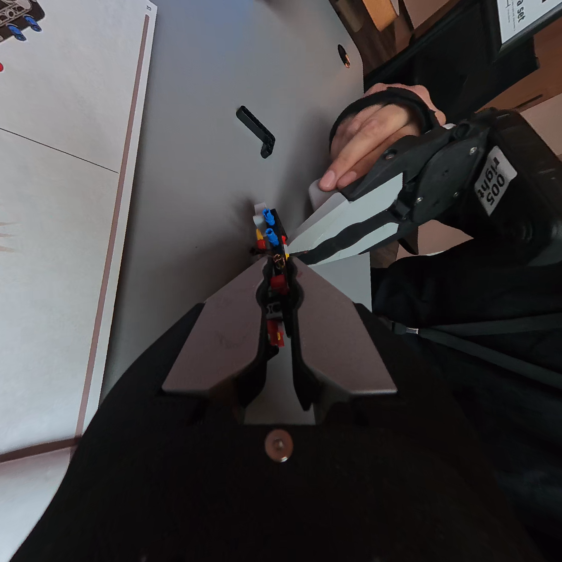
Question: Depth estimate for point (99, 375), please. A rough figure will do. Don't use digits.
Answer: Four inches.

Question: How far off is point (278, 10) from whoever took this picture? A rough figure will do. Don't use digits.
Answer: Eleven inches.

Question: At what distance from the camera does point (95, 79) appear? A rough figure will do. Don't use digits.
Answer: Five inches.

Question: Point (491, 238) or point (128, 70), which one's closer?
Answer: Point (128, 70).

